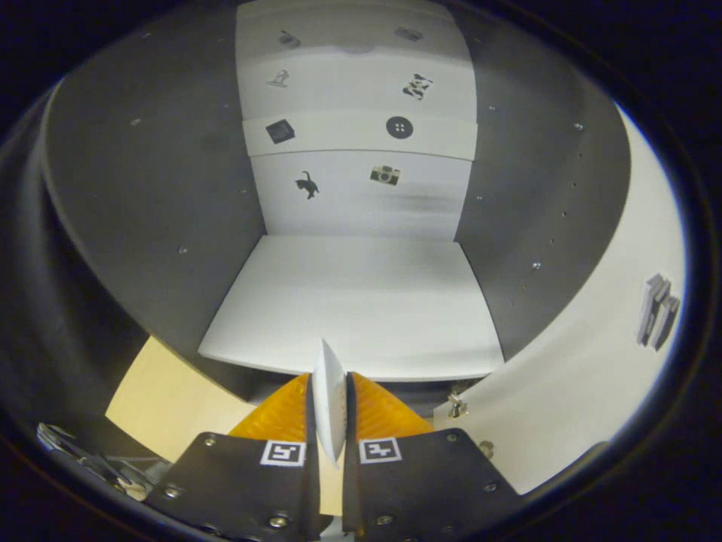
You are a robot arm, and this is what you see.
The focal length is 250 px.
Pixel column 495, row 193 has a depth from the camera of 10.4 in.
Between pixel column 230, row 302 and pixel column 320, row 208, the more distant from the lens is pixel column 320, row 208.
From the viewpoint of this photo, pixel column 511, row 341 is 8.6 in away.
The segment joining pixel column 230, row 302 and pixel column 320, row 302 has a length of 4.6 in.
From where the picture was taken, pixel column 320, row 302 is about 11.3 in away.
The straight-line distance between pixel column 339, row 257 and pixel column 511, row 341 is 10.4 in.
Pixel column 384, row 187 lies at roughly 14.3 in from the camera.
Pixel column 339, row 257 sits 14.3 in from the camera.
